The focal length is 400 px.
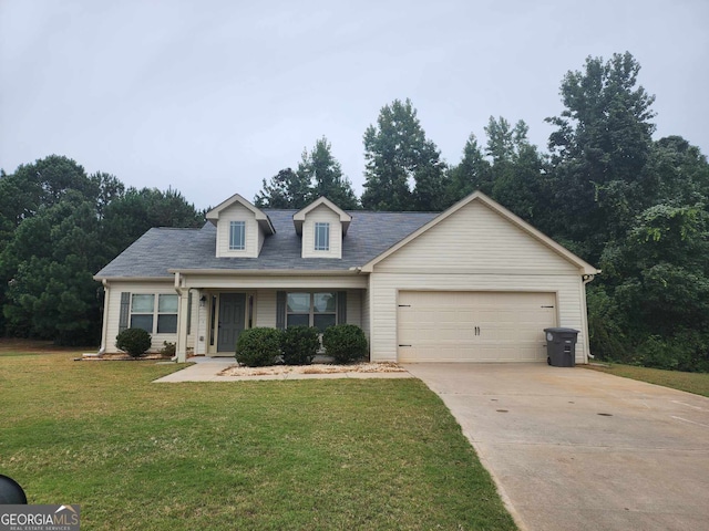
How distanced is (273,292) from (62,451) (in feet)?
32.3

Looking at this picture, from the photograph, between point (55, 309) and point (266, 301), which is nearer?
point (266, 301)

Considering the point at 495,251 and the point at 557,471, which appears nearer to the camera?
the point at 557,471

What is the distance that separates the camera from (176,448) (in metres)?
4.33

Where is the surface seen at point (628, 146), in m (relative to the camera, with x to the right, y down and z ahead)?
(16.34, -7.10, 24.09)

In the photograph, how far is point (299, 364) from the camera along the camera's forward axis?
11.5 m

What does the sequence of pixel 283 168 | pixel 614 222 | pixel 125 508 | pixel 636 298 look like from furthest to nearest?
1. pixel 283 168
2. pixel 614 222
3. pixel 636 298
4. pixel 125 508

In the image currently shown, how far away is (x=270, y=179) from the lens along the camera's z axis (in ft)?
123

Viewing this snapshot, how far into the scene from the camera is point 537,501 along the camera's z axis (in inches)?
130

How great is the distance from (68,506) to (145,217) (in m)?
28.4

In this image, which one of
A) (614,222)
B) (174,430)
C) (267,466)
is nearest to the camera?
(267,466)

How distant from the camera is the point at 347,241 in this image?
1543 centimetres

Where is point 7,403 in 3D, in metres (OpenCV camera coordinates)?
(-5.55, 2.21, 6.46)

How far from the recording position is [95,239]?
2291cm

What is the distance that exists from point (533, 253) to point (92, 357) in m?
14.7

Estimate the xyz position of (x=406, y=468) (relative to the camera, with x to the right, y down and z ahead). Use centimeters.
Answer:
(49, 193, 384)

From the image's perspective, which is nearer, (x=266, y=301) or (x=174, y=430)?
(x=174, y=430)

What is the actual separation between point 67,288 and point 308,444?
21.9 meters

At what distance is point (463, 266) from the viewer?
12234 millimetres

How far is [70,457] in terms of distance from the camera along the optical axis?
13.5 feet

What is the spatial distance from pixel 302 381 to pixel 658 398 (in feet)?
21.9

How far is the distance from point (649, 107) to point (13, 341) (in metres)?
42.0

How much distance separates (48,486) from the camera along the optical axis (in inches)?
135
